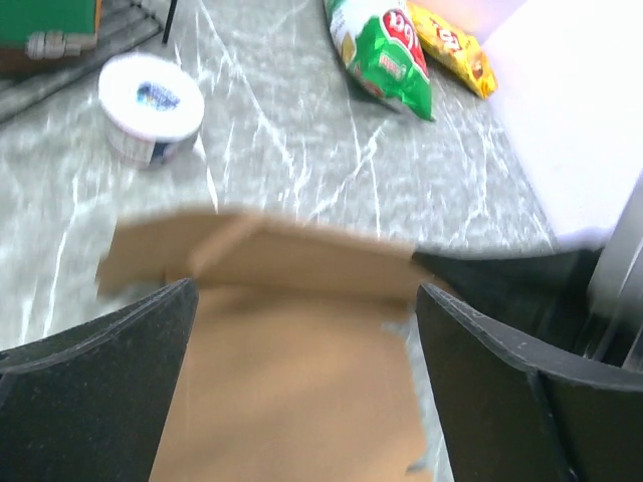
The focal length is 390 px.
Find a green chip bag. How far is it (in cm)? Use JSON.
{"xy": [374, 34], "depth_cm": 44.9}
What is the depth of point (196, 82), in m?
0.399
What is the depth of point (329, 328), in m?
0.368
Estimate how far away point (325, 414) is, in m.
0.333
